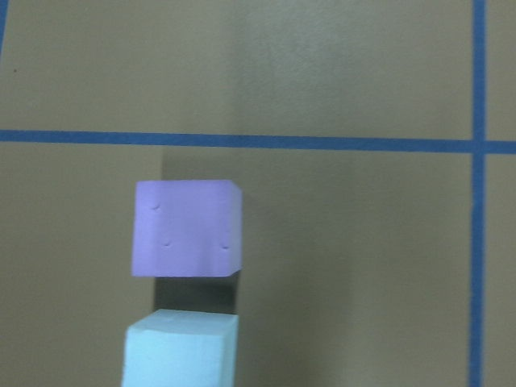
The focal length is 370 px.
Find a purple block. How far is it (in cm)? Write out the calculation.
Location: (187, 219)
Edge pixels: (187, 181), (187, 276)
Span in the image = 276 − 181 = 95 px
Actual span ≈ 6.1 cm
Depth = focal length × actual span ÷ span in the image = 370 × 6.1 ÷ 95 = 23.8 cm
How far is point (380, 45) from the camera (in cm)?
30.5
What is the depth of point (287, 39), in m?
0.311
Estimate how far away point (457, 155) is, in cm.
29.1
